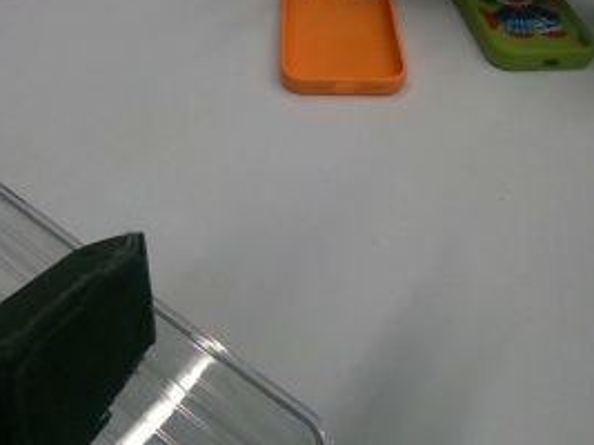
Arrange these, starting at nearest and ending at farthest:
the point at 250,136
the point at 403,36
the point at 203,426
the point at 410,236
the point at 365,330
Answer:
the point at 203,426 → the point at 365,330 → the point at 410,236 → the point at 250,136 → the point at 403,36

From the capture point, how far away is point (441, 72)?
0.301m

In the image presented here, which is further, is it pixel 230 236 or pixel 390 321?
pixel 230 236

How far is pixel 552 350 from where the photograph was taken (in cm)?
19.3

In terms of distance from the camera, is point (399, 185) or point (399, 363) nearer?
point (399, 363)

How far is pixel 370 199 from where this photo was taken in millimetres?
240

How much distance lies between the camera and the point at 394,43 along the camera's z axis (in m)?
0.310

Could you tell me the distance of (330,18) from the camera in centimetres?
33.1

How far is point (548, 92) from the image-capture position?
11.46 inches

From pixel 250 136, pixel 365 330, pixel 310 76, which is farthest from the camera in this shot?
pixel 310 76

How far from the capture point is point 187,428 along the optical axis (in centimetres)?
17.8

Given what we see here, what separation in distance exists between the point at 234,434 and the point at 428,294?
0.097m

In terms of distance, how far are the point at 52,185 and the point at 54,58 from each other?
0.103m

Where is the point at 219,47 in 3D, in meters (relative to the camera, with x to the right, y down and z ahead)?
(-0.049, -0.111, 0.312)

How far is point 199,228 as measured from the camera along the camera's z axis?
230mm

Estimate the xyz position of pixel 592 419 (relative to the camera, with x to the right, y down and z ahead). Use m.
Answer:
(0.115, 0.077, 0.177)

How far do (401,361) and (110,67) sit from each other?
238 mm

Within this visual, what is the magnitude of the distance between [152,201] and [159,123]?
54 millimetres

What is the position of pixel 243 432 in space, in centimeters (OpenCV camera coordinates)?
(-1.9, 7.6, 17.7)

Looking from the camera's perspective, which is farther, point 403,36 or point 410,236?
point 403,36

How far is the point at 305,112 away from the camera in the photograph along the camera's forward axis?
0.277m

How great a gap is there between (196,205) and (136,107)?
0.080 m

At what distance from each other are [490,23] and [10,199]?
0.303m
